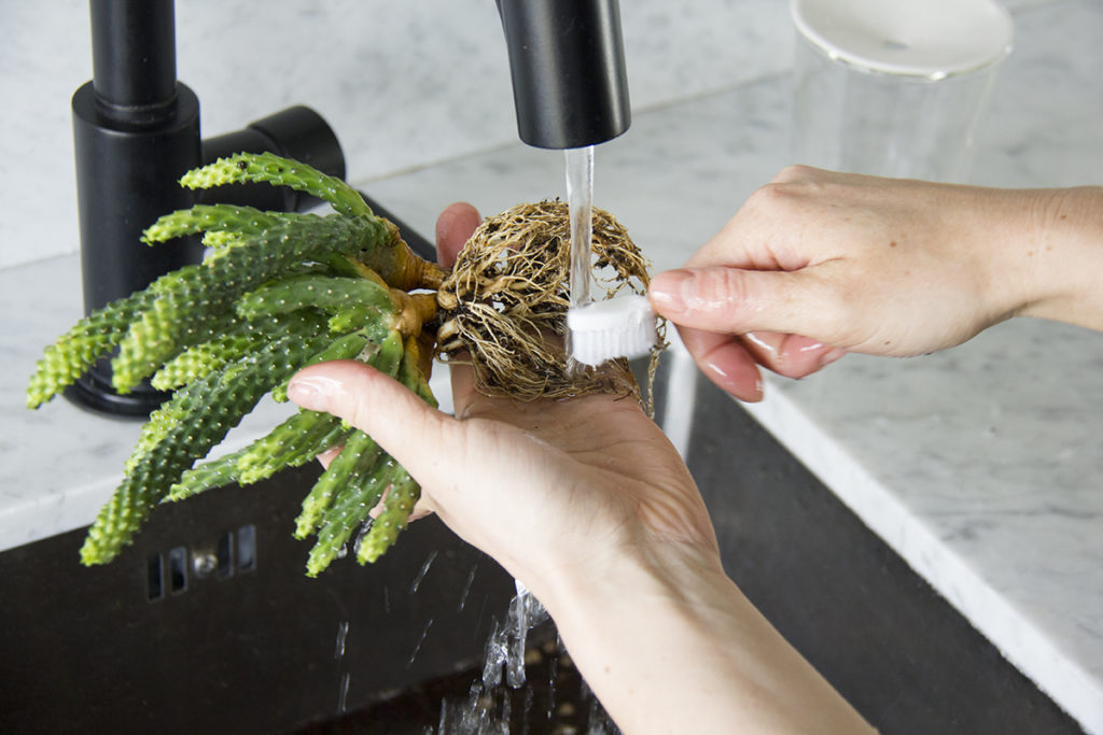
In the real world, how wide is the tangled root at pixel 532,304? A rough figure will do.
7 cm
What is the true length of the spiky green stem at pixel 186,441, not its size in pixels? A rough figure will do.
8 cm
